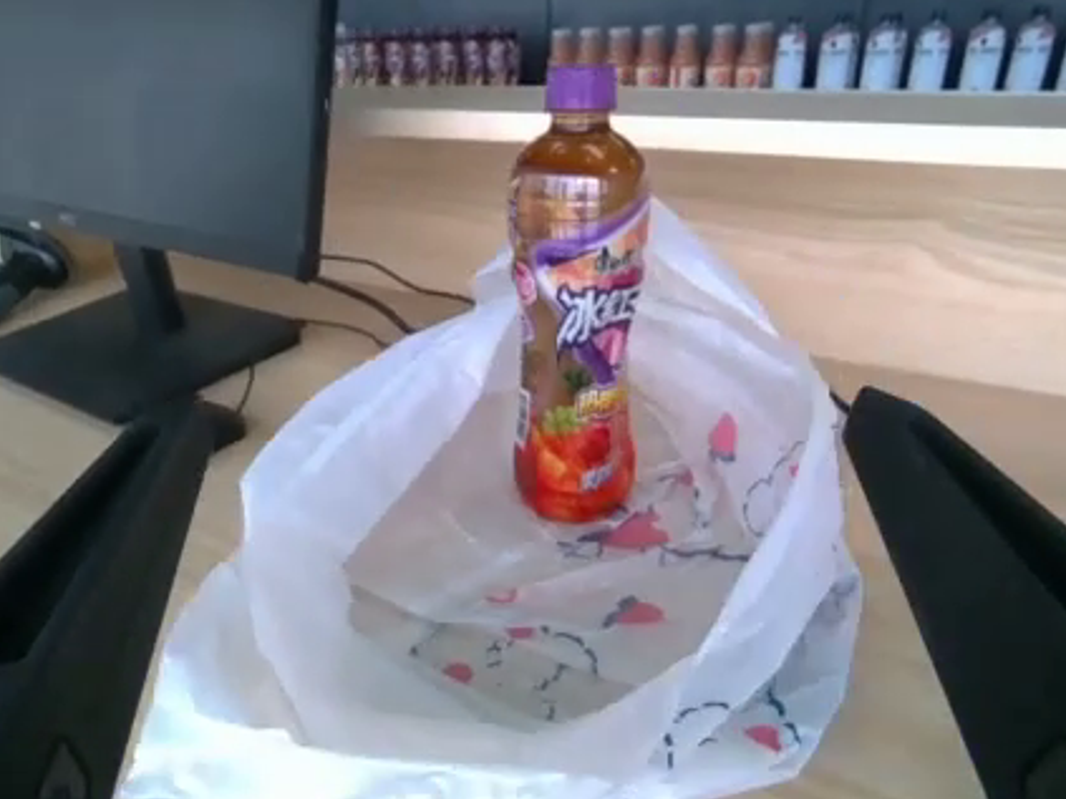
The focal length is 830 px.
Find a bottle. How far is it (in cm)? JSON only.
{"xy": [580, 190], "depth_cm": 34.5}
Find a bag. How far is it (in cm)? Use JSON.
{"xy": [467, 676], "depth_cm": 33.7}
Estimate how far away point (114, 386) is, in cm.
59.5
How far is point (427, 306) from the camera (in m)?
0.711
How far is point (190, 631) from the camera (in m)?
0.285
